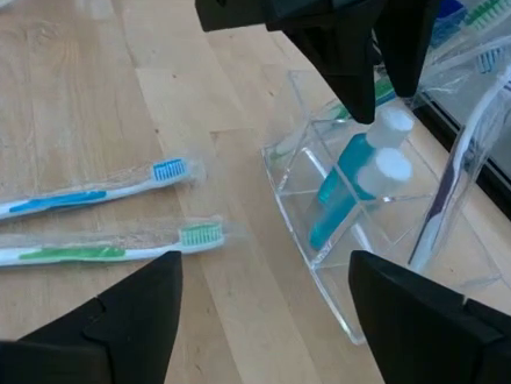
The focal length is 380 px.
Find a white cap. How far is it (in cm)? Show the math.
Pixel: (383, 175)
Edge pixels: (366, 191), (403, 155)
Size in pixels = √((403 - 366)² + (191 - 155)²) = 52 px
Real size ≈ 2.9 cm
Depth = focal length × real size / size in pixels = 380 × 2.9 / 52 = 21.2 cm
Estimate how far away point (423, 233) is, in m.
0.22
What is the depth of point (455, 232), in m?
0.32
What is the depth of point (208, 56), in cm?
41.2
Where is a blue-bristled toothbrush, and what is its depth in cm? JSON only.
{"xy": [172, 171], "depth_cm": 28.1}
